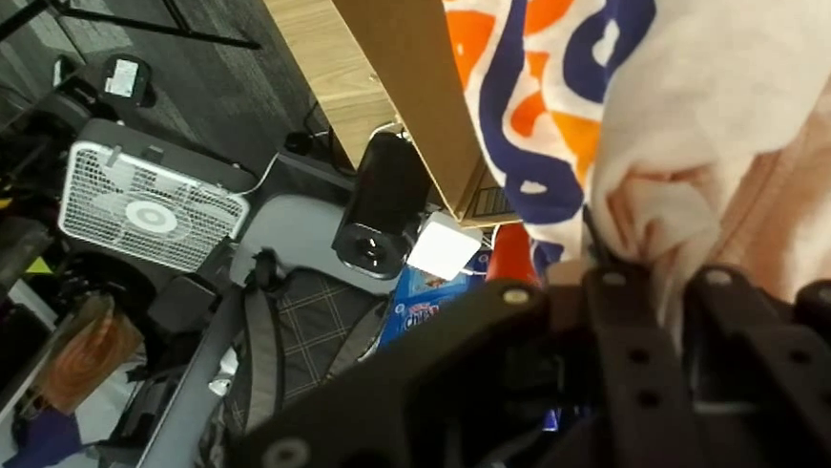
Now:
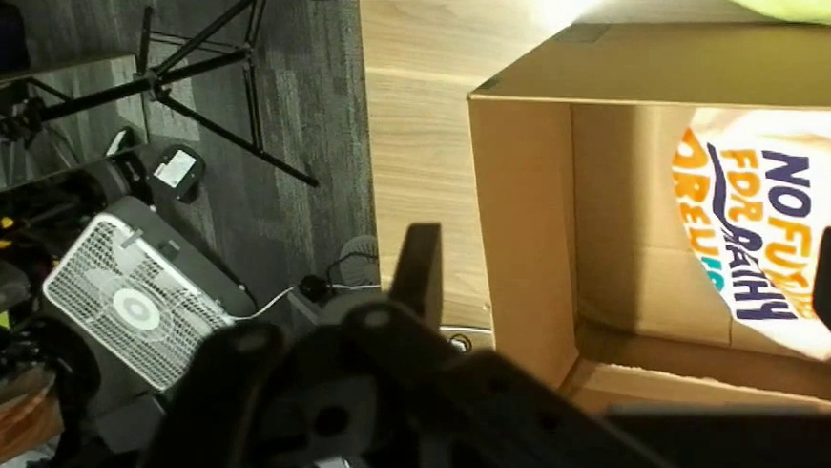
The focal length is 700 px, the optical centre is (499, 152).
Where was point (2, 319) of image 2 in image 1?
[40, 266]
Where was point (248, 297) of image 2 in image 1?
[245, 172]
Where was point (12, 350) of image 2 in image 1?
[65, 289]
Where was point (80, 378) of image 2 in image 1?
[135, 291]
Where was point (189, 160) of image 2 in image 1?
[132, 66]
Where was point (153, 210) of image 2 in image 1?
[121, 124]
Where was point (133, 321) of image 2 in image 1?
[153, 228]
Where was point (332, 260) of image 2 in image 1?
[305, 112]
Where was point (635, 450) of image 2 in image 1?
on the gripper
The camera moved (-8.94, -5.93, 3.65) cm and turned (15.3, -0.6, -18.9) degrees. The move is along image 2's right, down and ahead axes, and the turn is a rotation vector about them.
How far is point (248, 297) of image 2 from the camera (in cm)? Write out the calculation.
Match in image 1: (245, 172)
Lens distortion: small
Without the rotation = (245, 172) rotated by (-15.3, 0.6, 18.9) degrees = (223, 275)
Disparity in x = 223 - 248 = -25 px
Pixels from centre = 223 - 499 = -276 px
Depth = (focal length * move right - pixels from centre * move ahead) / disparity = (700 * (-8.94) - (-276) * 3.65) / (-25) = (-6258 - (-1007.4)) / (-25) = -5250.6 / (-25) = 210.0 cm
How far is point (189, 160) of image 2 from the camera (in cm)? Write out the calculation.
Match in image 1: (132, 66)
Lens distortion: small
Without the rotation = (132, 66) rotated by (-15.3, 0.6, 18.9) degrees = (164, 140)
Disparity in x = 164 - 189 = -25 px
Pixels from centre = 164 - 499 = -335 px
Depth = (focal length * move right - pixels from centre * move ahead) / disparity = (700 * (-8.94) - (-335) * 3.65) / (-25) = (-6258 - (-1222.75)) / (-25) = -5035.25 / (-25) = 201.4 cm
